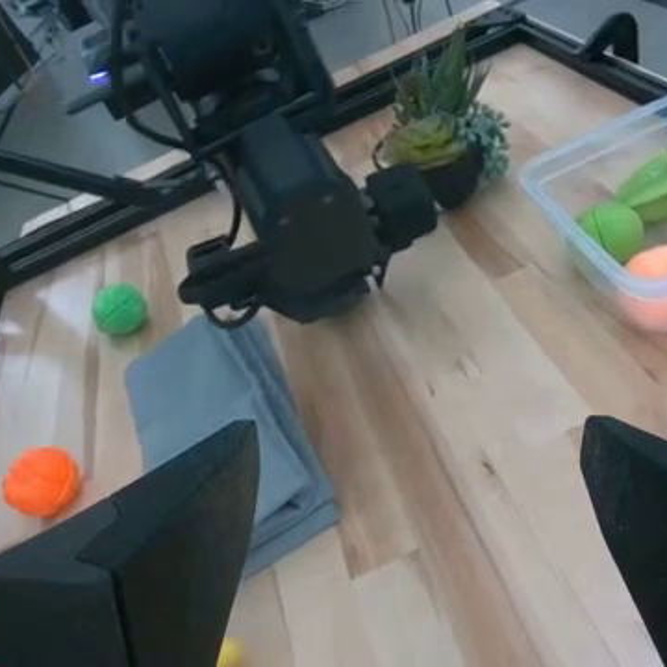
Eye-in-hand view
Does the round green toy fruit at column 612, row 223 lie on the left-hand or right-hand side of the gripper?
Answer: right
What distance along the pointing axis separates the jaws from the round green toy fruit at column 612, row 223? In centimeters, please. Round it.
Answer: 33cm
